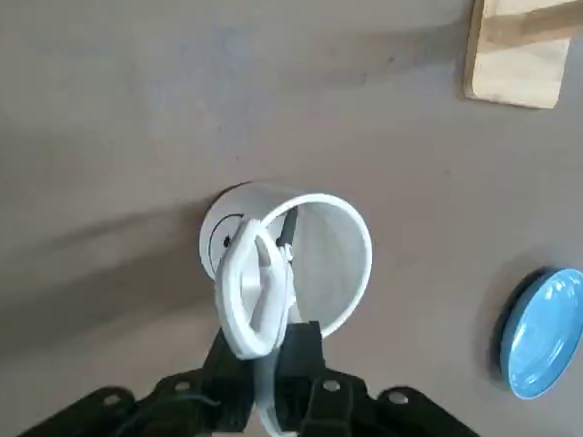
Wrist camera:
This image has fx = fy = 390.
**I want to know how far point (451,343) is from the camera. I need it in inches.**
18.4 inches

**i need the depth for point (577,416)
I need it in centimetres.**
71.6 centimetres

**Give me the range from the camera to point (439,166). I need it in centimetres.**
39.1 centimetres

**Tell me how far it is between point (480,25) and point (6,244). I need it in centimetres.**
42.3 centimetres

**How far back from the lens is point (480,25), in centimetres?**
36.4 centimetres

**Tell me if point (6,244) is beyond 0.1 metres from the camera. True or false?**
true

